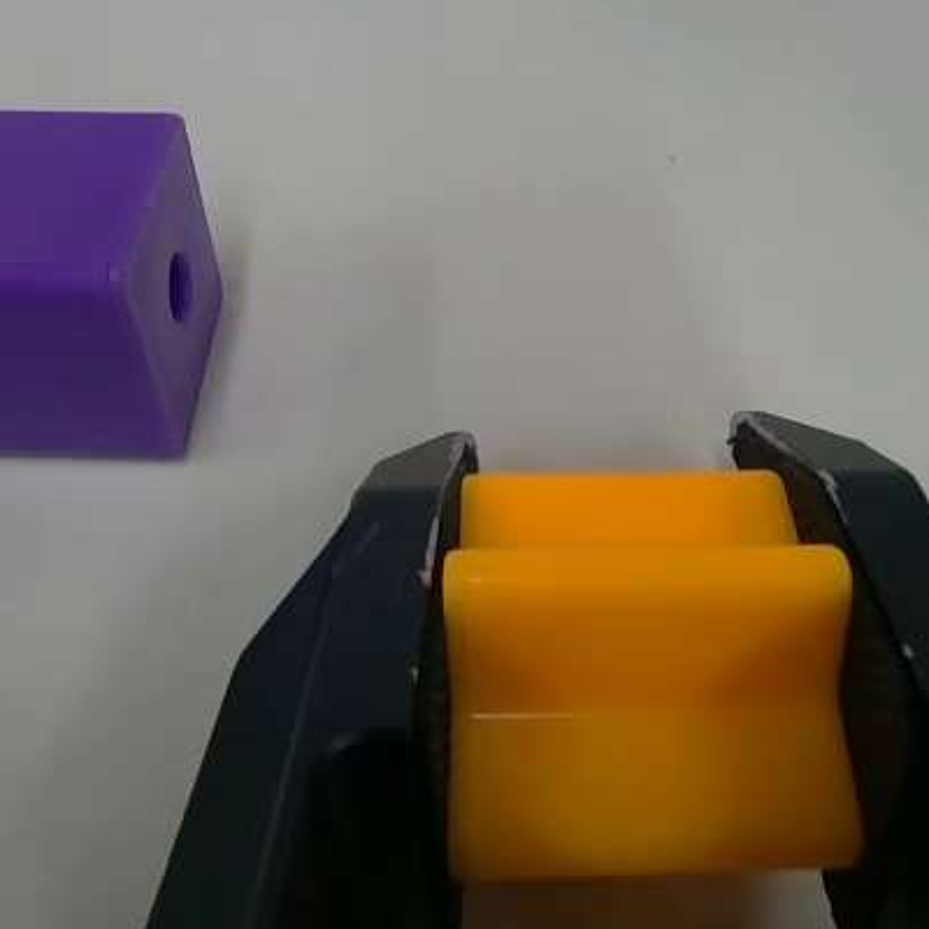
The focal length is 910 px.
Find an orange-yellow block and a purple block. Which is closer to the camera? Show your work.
Orange-yellow block: at (646, 693), depth ~ 6.9 cm
Purple block: at (8, 312), depth ~ 9.5 cm
Comparison: 6.9 < 9.5
Closer: orange-yellow block
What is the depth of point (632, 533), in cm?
8.0
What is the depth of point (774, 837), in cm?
6.4
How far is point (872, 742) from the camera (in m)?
0.063
